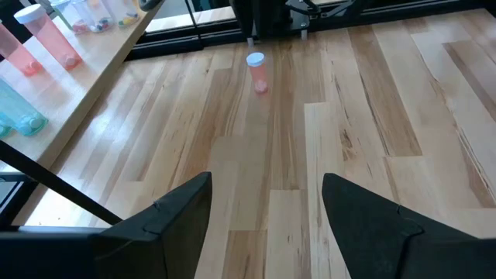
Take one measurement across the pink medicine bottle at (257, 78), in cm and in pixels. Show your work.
True size: about 6.5 cm
Edge pixels: (254, 52), (260, 93)
Size in the image = sqrt((260 - 254)^2 + (93 - 52)^2) = 41 px
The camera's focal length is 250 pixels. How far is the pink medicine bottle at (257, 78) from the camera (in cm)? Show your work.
Depth = focal length * true size / size in the image = 250 * 6.5 / 41 = 39.6 cm
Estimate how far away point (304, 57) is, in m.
0.446
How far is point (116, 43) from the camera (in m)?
0.298
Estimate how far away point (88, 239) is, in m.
0.034
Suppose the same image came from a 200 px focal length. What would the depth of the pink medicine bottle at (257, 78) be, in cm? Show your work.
Depth = focal length * true size / size in the image = 200 * 6.5 / 41 = 31.7 cm
